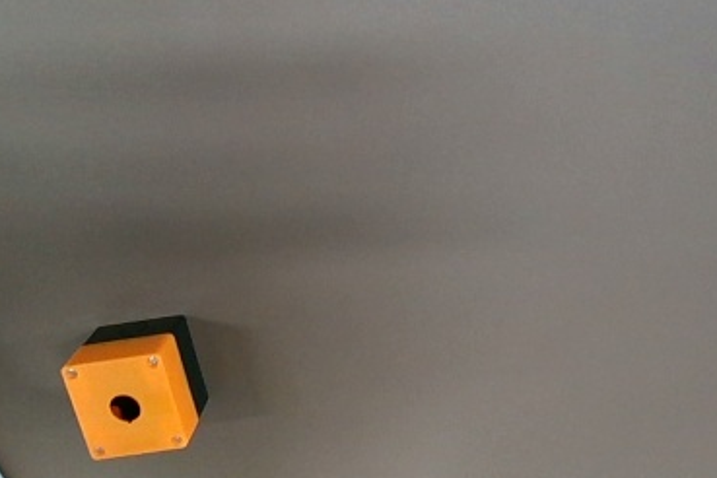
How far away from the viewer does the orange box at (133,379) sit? Roughly 52.5 centimetres
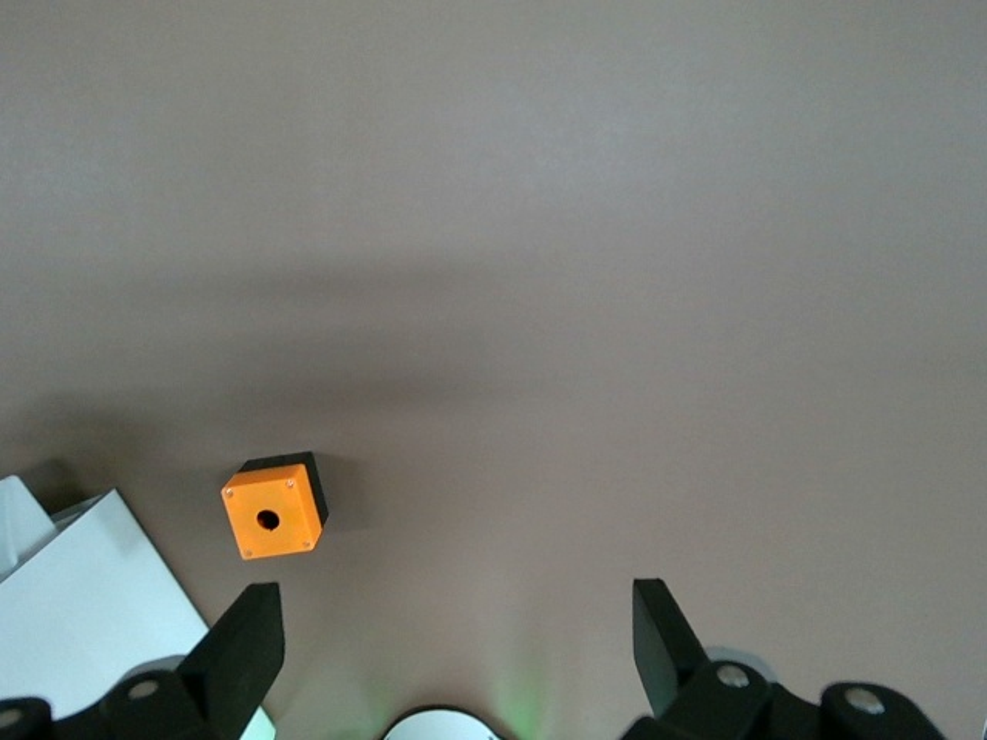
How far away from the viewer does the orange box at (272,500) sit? Roughly 56.1 centimetres
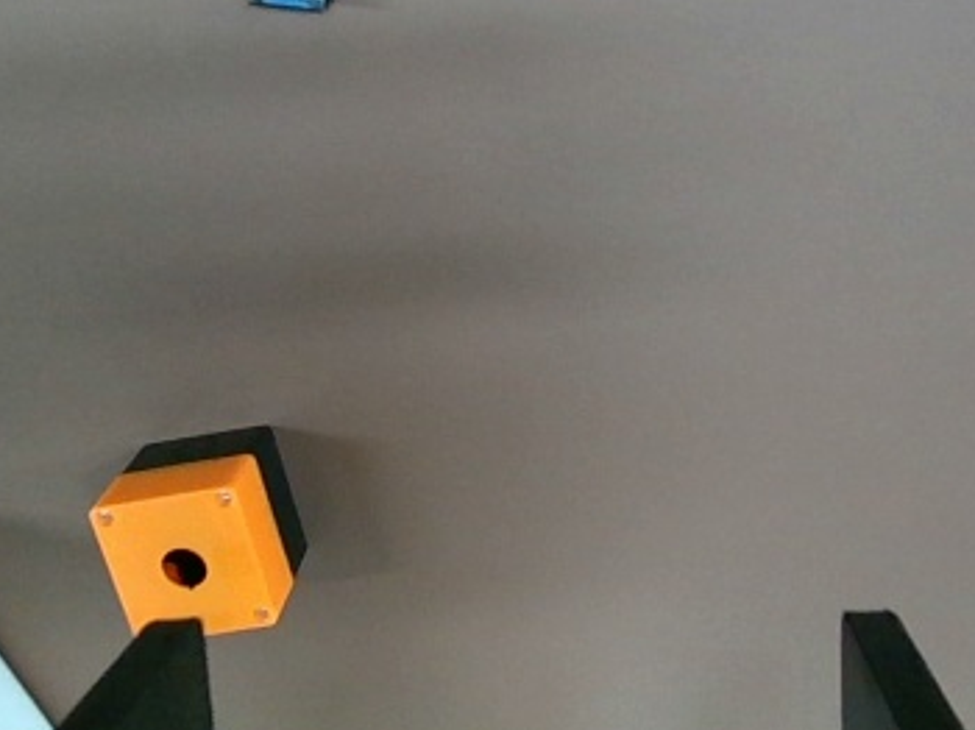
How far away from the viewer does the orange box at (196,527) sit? Roughly 50.8 centimetres
